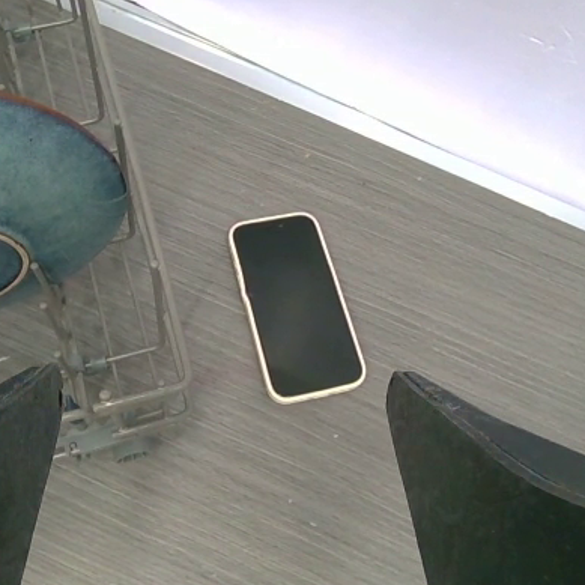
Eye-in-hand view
Would the phone go between two walls 7 inches apart? Yes or no?
Answer:
yes
Depth reading at the phone? Answer in a sentence.
Answer:
From the lens, the phone is about 18.0 inches away.
How far off is the phone near (297, 307) from the table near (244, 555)? Answer in a sentence.
Answer:
The direct distance between the table and the phone works out to 7.2 inches.
